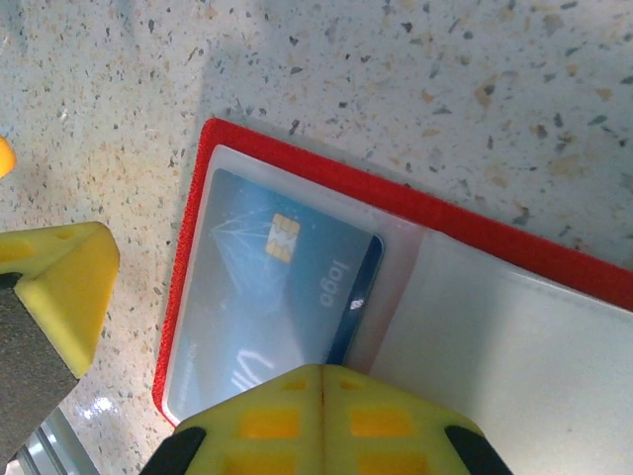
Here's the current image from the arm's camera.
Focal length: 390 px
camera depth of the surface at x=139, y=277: 14.8 cm
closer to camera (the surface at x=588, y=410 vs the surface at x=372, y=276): The surface at x=588, y=410
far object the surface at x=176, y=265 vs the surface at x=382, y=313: The surface at x=176, y=265
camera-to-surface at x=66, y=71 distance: 16.6 cm
